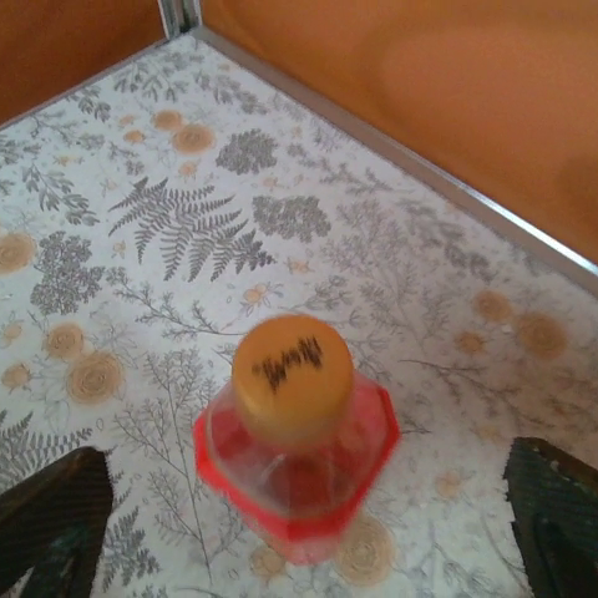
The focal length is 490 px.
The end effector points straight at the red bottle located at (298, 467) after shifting 0.2 centimeters left and 2.8 centimeters down.
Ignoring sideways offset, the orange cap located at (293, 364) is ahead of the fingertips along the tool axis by 2.2 centimeters.
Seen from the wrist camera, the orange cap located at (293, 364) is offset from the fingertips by 0.4 centimeters left.
